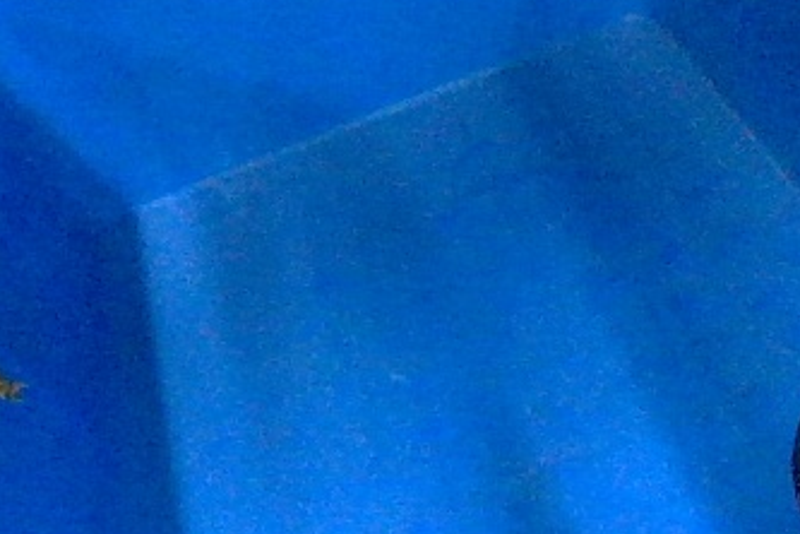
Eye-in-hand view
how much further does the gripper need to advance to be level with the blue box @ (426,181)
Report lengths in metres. 0.327 m
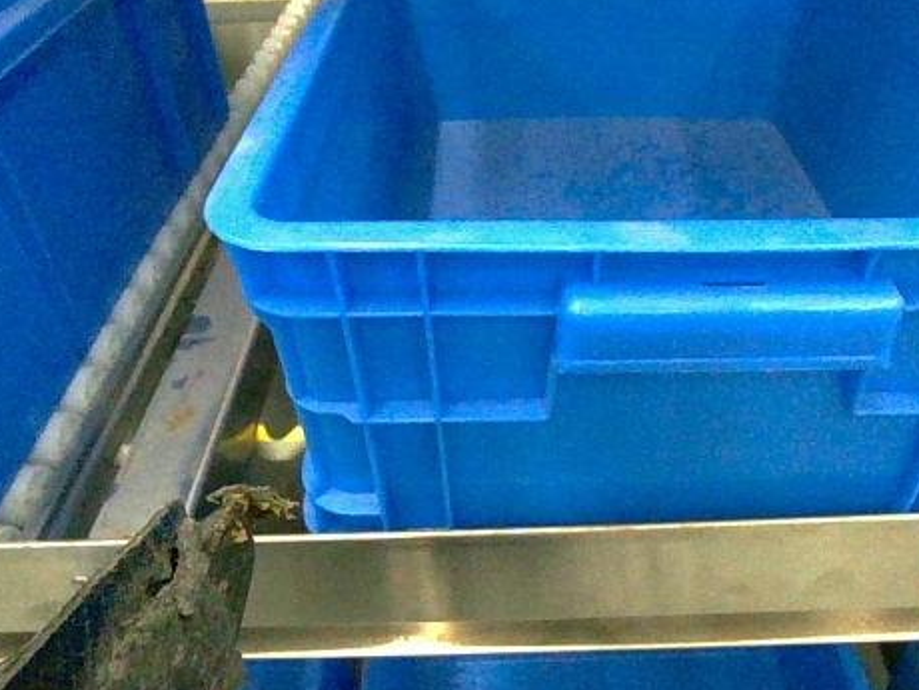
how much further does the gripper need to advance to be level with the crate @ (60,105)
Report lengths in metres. 0.344 m
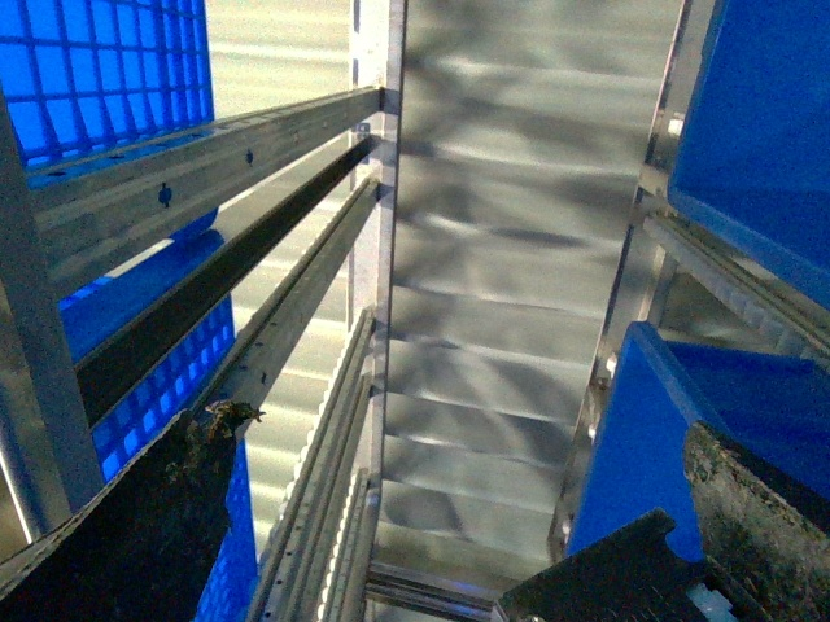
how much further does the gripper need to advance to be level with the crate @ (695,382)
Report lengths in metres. 0.221 m
